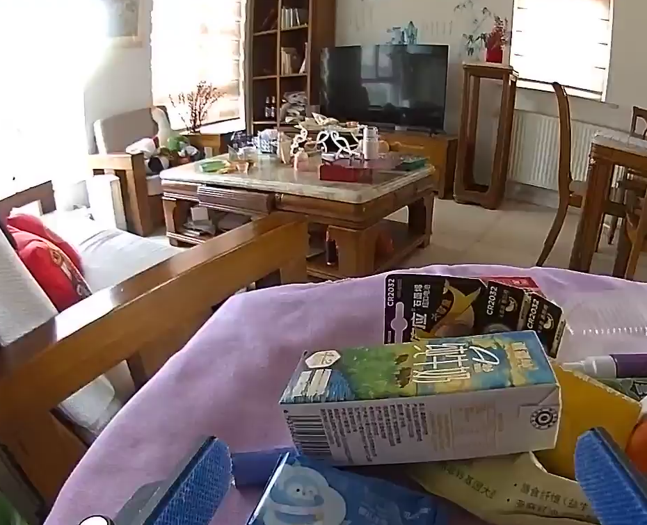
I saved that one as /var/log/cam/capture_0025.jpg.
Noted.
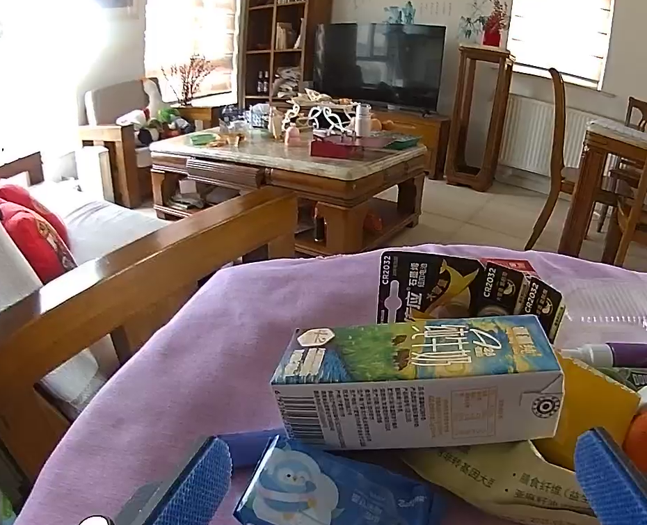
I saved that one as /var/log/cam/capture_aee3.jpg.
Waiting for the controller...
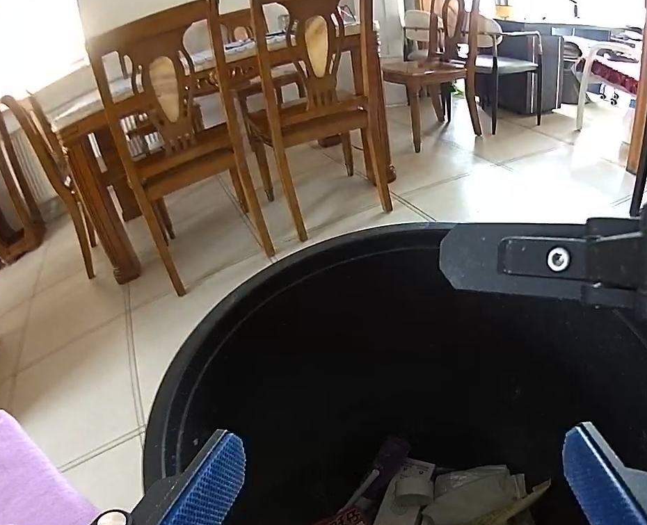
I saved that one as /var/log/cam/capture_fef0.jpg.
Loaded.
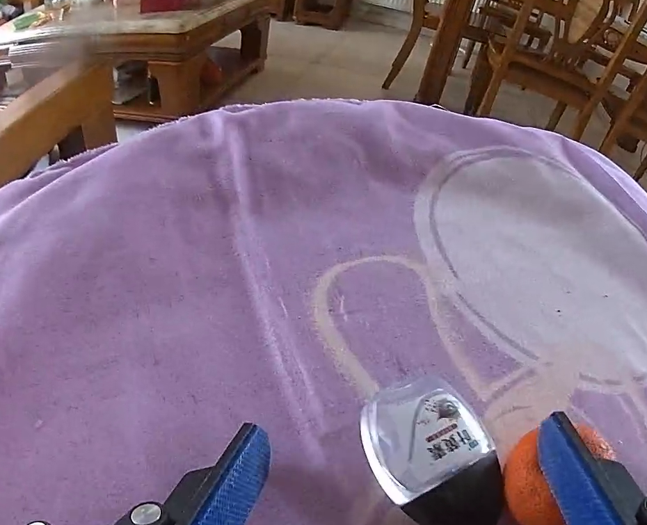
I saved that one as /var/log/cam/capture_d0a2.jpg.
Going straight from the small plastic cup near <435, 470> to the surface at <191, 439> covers 2.9 inches.
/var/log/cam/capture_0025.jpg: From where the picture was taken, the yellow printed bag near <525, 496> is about 5.5 inches away.
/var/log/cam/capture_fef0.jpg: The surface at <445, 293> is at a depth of 11.0 inches.
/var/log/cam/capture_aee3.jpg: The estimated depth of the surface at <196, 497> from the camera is 3.5 inches.
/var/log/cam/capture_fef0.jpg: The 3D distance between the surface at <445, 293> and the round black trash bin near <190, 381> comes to 6.8 inches.
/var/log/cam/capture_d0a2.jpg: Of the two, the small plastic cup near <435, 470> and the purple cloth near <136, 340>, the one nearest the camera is the small plastic cup.
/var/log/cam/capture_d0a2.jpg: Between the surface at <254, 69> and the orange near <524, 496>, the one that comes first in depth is the orange near <524, 496>.
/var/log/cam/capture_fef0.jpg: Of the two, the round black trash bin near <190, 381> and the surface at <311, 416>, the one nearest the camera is the round black trash bin near <190, 381>.
